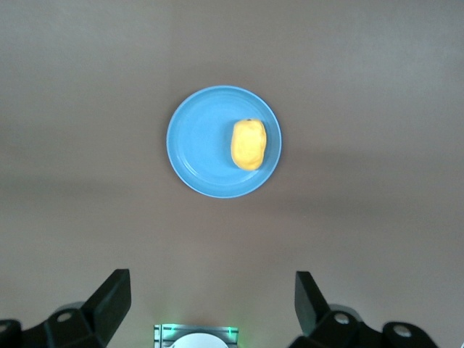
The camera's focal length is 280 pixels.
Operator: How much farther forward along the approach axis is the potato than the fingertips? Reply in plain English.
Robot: Still 308 millimetres.
